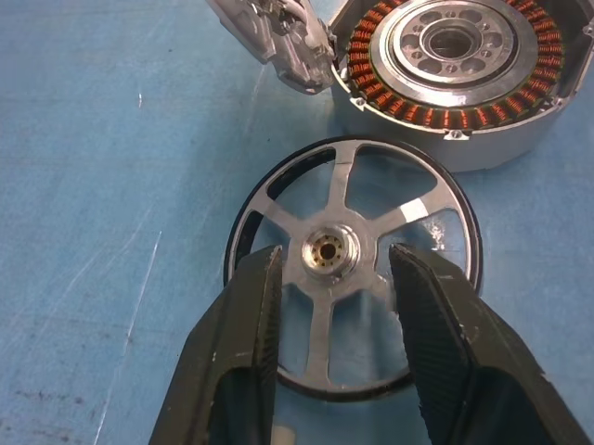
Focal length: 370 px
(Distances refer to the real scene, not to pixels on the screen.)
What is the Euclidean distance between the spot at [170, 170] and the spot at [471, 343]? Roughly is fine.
They're about 148 mm apart.
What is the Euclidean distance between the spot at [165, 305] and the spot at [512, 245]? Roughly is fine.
They're about 133 mm apart.
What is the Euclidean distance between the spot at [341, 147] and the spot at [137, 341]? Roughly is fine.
They're about 108 mm apart.
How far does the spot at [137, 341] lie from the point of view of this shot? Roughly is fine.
Close to 142 mm.
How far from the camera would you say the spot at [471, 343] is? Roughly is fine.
I'd estimate 60 mm.
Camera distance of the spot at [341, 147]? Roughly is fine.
About 131 mm.
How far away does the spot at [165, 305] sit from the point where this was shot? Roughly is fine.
I'd estimate 145 mm.
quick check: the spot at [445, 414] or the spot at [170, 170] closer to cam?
The spot at [445, 414] is the nearer one.
